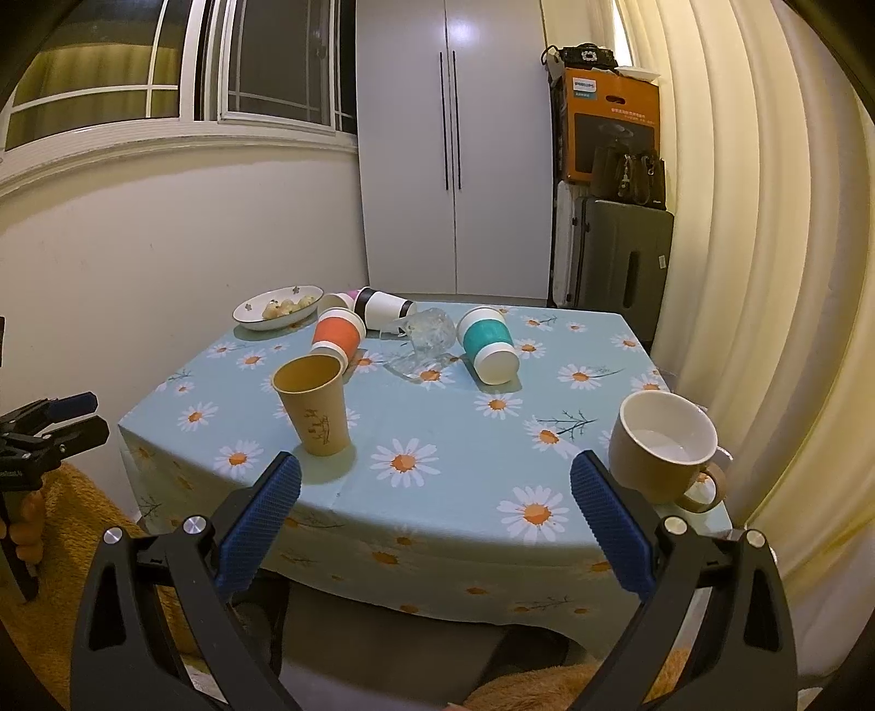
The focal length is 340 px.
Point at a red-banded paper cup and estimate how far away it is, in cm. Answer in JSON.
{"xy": [338, 334], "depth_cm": 44.5}
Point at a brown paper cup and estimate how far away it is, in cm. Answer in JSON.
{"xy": [323, 430], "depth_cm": 30.5}
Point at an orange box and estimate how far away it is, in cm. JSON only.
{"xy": [606, 107], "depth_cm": 94.1}
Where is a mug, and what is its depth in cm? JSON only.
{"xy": [663, 440], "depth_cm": 27.4}
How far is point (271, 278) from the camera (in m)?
1.10
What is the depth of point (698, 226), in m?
0.84
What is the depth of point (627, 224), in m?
1.00
